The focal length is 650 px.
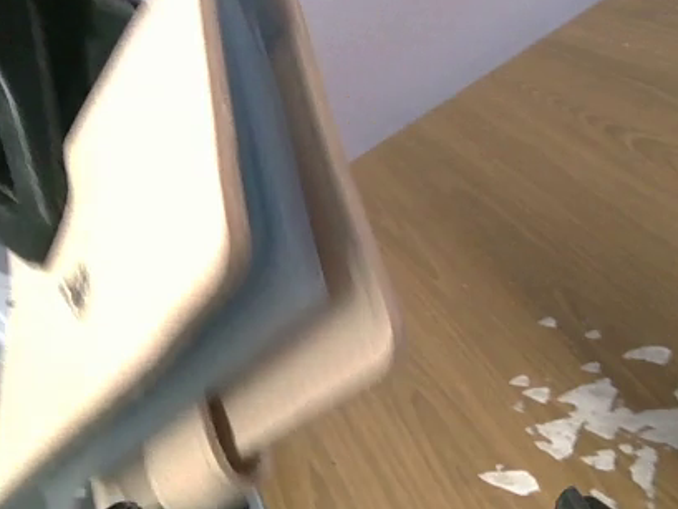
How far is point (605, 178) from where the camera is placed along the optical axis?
21.17 inches

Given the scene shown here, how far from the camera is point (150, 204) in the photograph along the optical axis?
97 mm

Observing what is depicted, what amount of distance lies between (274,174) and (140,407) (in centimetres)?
5.0

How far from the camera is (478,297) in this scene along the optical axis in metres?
0.503

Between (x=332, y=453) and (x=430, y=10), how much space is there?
51.1 cm

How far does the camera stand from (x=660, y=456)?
0.351 m

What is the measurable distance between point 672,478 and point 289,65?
33.7cm

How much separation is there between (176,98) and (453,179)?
21.73 inches

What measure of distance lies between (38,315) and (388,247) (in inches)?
18.70

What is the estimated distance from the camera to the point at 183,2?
103 mm

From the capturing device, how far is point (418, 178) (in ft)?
2.160

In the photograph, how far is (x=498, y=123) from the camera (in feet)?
2.188

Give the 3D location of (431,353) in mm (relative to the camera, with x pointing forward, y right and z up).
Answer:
(483, 70, -75)

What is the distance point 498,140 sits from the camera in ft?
2.116

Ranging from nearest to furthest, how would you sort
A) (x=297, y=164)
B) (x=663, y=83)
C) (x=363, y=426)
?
(x=297, y=164) < (x=363, y=426) < (x=663, y=83)

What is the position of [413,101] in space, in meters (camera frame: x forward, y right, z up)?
(0.782, 0.088, 0.179)

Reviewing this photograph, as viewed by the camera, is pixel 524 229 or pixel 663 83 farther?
pixel 663 83

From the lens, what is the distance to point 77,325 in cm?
11.5

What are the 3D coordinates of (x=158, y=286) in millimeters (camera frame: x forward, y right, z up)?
(87, -24, -4)

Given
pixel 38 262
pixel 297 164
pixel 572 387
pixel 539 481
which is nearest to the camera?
pixel 297 164

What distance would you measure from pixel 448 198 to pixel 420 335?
0.165 metres

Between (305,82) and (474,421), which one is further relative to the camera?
(474,421)
